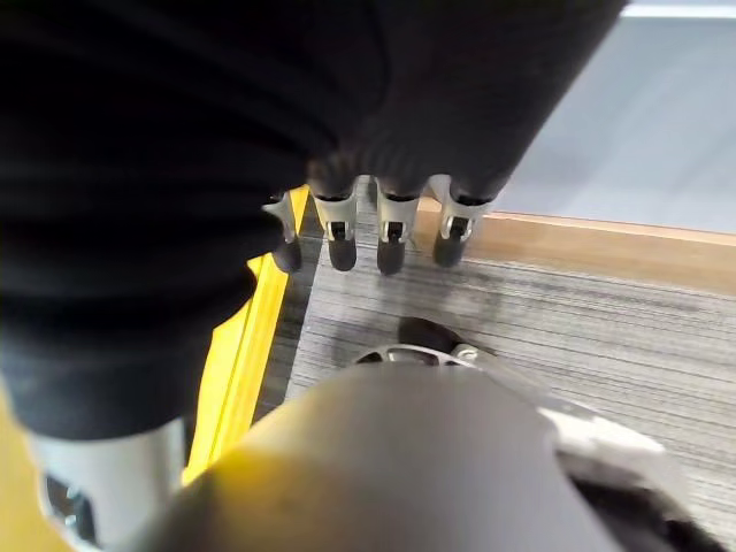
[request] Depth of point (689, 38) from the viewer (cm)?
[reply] 17.6 cm
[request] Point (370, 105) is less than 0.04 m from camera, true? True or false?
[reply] False
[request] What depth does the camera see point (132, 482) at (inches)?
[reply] 2.8 in
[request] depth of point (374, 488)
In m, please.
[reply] 0.076 m
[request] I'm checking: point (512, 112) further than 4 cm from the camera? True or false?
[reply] True
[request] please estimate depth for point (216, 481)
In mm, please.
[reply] 76 mm
